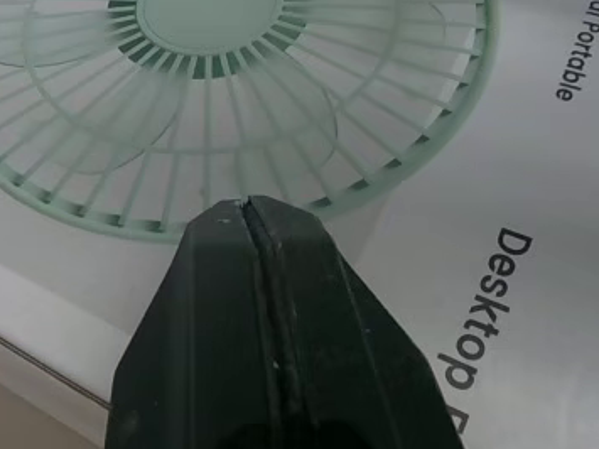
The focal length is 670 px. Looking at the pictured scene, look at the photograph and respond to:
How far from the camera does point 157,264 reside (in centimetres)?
10.3

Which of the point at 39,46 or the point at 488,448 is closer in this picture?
the point at 488,448

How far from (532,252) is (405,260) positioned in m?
0.019

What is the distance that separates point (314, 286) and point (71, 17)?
3.51 inches

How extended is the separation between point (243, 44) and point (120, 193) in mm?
38

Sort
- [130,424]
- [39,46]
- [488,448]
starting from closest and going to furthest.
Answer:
[130,424] → [488,448] → [39,46]

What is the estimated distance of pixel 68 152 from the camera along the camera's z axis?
0.115 metres

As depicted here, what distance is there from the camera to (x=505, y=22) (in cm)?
12.8

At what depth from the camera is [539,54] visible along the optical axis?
0.124m

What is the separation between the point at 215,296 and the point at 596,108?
80 mm

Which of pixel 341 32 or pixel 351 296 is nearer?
pixel 351 296

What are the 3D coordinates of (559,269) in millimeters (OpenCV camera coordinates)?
(38, 6, 104)

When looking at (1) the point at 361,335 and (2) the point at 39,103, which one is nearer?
(1) the point at 361,335

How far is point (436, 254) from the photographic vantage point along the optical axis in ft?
0.343

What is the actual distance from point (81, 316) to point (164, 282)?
28mm

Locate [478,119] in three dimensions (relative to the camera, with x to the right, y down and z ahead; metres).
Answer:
(0.030, -0.018, 0.118)

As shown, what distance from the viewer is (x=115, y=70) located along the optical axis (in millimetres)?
124

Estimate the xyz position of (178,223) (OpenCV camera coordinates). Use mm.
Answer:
(-20, 0, 108)

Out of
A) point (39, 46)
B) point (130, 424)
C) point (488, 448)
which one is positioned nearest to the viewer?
point (130, 424)

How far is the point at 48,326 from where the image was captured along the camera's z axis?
0.323ft

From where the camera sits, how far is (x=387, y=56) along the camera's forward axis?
0.124 metres

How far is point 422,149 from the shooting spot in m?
0.115
